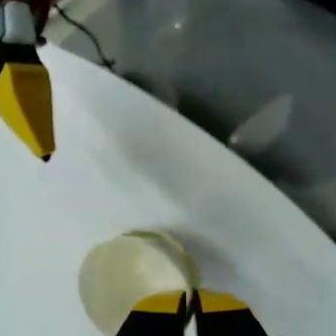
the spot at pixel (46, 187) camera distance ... 27.4 cm
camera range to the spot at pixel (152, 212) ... 23.3 cm
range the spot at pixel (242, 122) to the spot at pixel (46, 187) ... 28.1 cm
